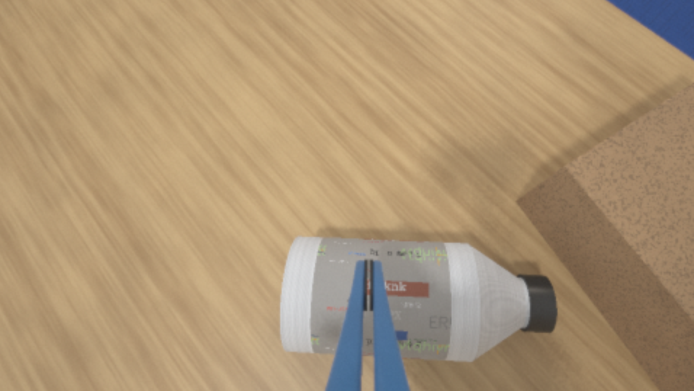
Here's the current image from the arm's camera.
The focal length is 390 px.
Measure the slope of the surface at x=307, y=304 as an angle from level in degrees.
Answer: 11
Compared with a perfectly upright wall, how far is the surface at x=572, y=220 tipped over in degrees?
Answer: 0
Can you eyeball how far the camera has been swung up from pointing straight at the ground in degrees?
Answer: 15
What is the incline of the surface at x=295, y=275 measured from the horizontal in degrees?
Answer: 14
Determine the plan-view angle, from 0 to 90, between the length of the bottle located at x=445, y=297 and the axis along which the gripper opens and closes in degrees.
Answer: 2
